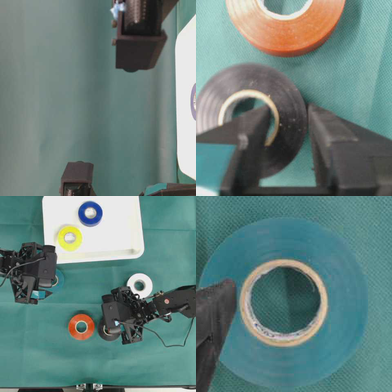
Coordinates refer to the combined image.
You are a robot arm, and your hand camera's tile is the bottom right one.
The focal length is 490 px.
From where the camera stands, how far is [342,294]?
20.7 cm

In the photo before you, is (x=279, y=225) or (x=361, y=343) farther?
(x=361, y=343)

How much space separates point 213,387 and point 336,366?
0.193ft

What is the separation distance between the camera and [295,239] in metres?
0.205

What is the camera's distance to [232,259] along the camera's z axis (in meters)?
0.206

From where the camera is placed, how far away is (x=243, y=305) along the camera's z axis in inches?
8.22

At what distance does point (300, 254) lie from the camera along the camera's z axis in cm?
20.6

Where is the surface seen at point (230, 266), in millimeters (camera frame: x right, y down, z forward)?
(-27, -12, 206)

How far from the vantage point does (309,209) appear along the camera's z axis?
222mm

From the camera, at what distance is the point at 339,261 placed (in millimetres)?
206

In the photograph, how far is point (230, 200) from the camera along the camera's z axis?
222 millimetres

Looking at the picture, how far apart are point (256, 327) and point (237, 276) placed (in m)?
0.023

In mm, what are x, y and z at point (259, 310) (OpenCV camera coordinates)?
(-16, 8, 225)

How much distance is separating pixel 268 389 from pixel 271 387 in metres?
0.018

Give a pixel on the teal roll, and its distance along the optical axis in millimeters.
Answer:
(284, 302), 225 millimeters
